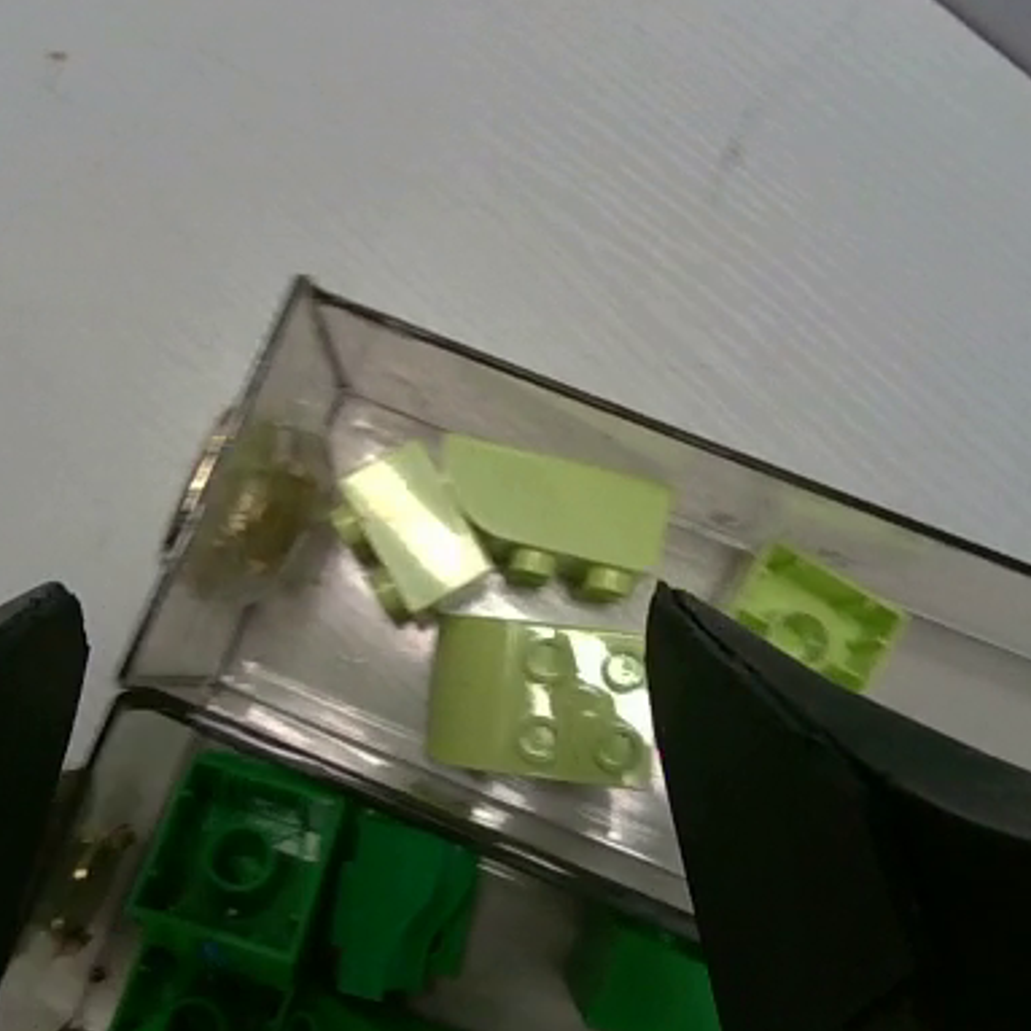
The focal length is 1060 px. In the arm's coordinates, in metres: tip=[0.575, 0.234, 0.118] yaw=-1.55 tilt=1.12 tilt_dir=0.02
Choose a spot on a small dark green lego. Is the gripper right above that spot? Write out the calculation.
Small dark green lego: at (230, 889)
Where the gripper would land: (386, 660)
Error right in the image ≈ -0.027 m
Error up in the image ≈ -0.045 m
Image right, in the arm's axes = (cos(yaw), sin(yaw)) = (cos(-1.55), sin(-1.55)) = (0.021, -1.000)
Image up, in the arm's axes = (-sin(yaw), cos(yaw)) = (1.000, 0.021)
Move = error right · image right + error up · image up = -0.027 · (0.021, -1.000) + (-0.045) · (1.000, 0.021) = (-0.046, 0.026) m
Goal = tip + move = (0.575, 0.234) + (-0.046, 0.026) = (0.529, 0.260) m
Distance to move = √((-0.046)² + 0.026²) = 0.053 m
Lined up (within 0.02 m)? 0.053 ≥ 0.02, so no
